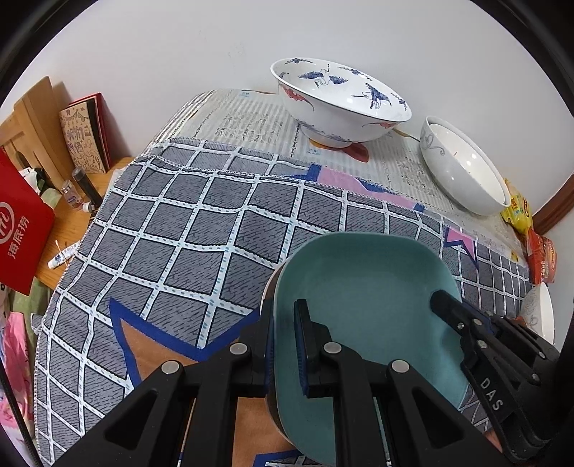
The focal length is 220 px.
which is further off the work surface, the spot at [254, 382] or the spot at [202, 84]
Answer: The spot at [254, 382].
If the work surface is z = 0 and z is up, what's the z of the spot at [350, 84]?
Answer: ~6.1 centimeters.
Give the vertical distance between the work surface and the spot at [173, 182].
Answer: ~0.0 centimeters.
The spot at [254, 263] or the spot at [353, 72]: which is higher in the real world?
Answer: The spot at [353, 72].
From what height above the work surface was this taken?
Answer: ~14.0 centimeters.
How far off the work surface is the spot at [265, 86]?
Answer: ~2.2 centimeters.
